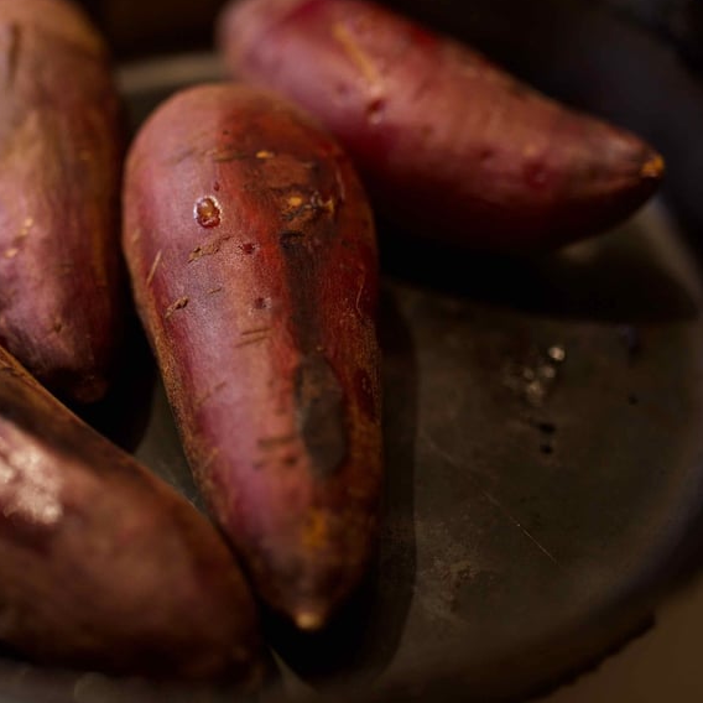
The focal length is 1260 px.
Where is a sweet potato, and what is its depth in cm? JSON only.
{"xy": [263, 333], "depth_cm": 24.3}
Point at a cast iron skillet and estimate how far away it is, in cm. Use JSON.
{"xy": [480, 349], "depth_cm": 29.2}
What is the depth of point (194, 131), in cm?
27.5
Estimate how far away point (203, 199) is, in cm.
26.4
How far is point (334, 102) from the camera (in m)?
0.304
